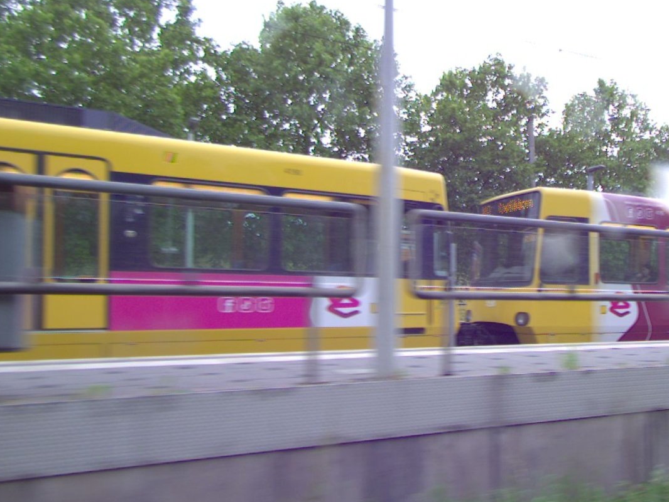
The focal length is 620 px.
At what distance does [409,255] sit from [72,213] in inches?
61.3

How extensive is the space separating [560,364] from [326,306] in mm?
5763

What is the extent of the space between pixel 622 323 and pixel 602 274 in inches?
41.6

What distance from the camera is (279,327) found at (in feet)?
29.0

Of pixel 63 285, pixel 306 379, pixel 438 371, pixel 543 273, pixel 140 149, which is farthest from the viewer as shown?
pixel 543 273

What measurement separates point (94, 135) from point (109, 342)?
2.45 m

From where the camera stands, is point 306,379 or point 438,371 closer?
point 306,379

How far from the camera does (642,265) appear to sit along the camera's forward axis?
1132 cm

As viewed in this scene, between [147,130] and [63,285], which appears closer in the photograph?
[63,285]

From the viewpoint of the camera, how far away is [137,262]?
8.31 m

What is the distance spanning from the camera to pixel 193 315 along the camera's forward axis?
850 centimetres

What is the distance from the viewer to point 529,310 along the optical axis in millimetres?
10442

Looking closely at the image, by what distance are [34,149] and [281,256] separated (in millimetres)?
3124

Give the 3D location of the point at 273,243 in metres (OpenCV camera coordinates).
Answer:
(-0.82, -0.09, 8.95)

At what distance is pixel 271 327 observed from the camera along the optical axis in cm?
878

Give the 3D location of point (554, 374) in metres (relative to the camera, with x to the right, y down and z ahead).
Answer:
(1.29, 0.69, 3.44)

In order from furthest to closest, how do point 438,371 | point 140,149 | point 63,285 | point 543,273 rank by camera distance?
point 543,273 → point 140,149 → point 438,371 → point 63,285

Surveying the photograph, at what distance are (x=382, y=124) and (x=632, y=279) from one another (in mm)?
9521

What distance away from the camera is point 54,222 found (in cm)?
284

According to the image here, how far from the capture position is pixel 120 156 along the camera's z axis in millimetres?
8350

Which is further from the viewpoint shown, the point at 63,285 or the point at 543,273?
the point at 543,273

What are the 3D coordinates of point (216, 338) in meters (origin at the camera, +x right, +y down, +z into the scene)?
(-1.54, 1.14, 8.61)

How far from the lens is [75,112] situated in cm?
850
